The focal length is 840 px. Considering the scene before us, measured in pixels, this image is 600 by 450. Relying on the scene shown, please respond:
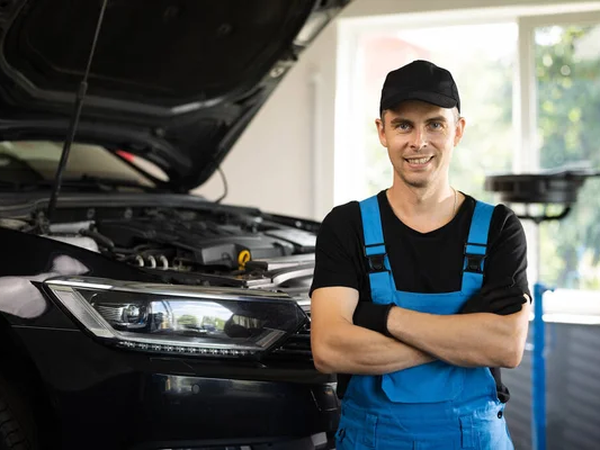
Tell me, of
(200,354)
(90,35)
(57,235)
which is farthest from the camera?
(90,35)

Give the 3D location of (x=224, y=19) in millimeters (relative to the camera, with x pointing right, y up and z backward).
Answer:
(-271, 738, -3033)

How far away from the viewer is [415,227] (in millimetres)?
1709

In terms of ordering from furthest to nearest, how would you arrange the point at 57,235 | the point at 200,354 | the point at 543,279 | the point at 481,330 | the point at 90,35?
the point at 543,279 → the point at 90,35 → the point at 57,235 → the point at 200,354 → the point at 481,330

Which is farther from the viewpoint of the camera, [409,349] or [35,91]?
[35,91]

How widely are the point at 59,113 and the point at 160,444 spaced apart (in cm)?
155

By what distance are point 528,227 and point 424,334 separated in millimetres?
3515

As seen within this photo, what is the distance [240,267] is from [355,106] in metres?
3.34

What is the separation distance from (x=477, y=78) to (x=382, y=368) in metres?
4.05

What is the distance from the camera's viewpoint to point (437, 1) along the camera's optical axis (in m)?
5.10

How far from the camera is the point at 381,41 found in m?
5.66

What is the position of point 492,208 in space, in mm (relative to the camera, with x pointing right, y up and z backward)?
(396, 34, -1740)

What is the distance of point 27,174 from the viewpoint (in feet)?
9.76

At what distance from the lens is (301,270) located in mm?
2377

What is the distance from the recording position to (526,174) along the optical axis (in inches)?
135

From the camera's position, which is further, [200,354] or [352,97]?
[352,97]

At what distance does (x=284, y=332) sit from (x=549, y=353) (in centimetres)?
259

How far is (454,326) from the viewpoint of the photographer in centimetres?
158

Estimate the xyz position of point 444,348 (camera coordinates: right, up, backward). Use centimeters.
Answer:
(27, -23, -158)

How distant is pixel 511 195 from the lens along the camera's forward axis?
3.43m

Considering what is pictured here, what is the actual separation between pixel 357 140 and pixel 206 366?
3939 mm

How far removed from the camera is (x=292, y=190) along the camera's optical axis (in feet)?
17.9

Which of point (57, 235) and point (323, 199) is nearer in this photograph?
point (57, 235)
